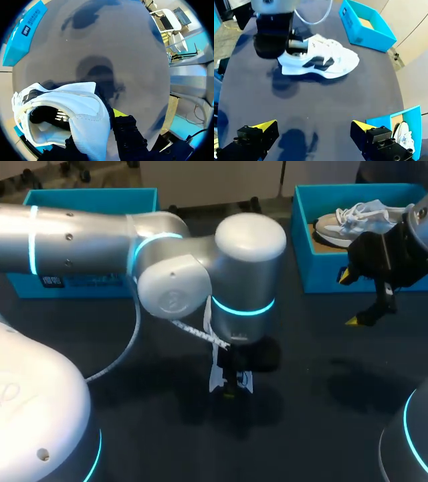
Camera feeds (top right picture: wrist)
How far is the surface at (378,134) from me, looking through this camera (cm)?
Around 6.8 centimetres.
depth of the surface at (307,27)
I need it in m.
That's 0.529 metres.
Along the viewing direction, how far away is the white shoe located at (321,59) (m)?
Roughly 0.298 metres.
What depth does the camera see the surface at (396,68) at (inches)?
The camera is 70.8 inches from the surface at (396,68).
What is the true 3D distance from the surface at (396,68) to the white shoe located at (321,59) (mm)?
They're about 2239 millimetres apart.
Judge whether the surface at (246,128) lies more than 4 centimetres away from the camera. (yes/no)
Yes
